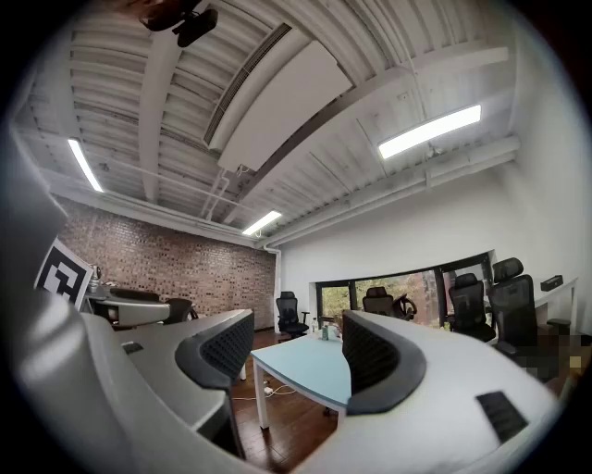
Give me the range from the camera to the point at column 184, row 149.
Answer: That's 1.51 metres.
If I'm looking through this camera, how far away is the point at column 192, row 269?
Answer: 3.03 metres, roughly.
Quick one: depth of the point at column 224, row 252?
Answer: That's 3.69 metres.
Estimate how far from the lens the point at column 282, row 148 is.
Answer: I'd estimate 1.61 metres.
